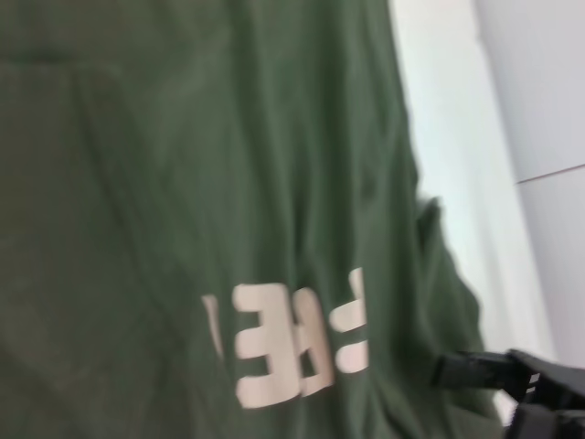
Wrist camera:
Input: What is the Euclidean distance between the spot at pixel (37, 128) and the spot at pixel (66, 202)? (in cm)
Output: 2.5 cm.
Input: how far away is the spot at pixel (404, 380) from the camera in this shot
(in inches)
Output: 13.5 in.
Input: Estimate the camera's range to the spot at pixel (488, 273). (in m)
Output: 0.560 m.
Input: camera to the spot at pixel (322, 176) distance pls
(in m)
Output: 0.320 m.
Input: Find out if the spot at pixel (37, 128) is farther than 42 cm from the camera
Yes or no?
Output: No.
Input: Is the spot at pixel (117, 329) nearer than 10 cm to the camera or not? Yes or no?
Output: No.
